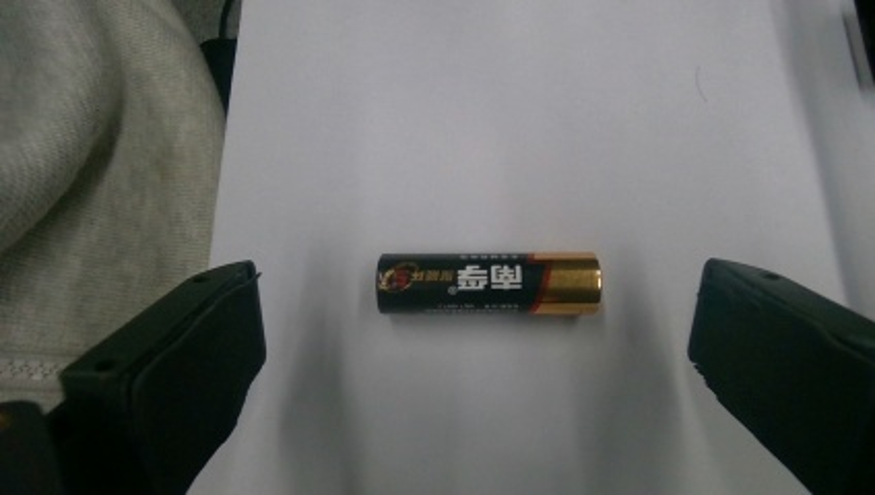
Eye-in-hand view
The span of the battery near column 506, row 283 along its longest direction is 5 centimeters.
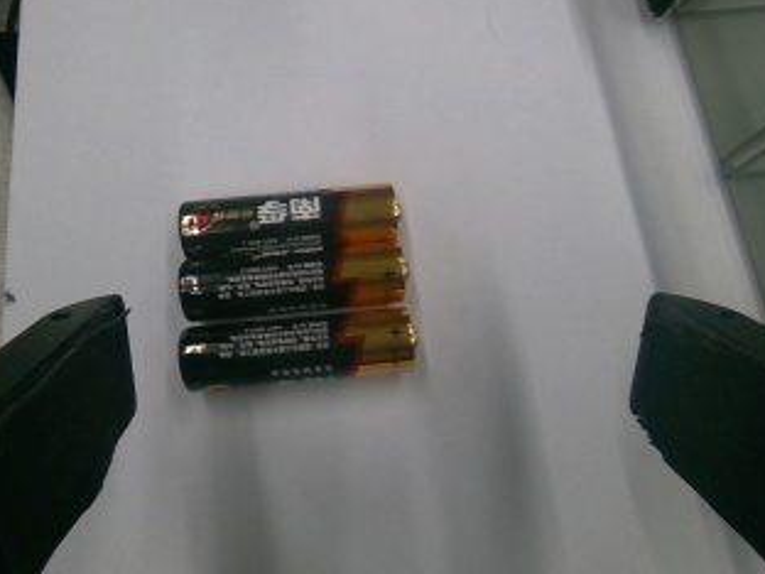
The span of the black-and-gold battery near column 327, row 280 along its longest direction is 5 centimeters.
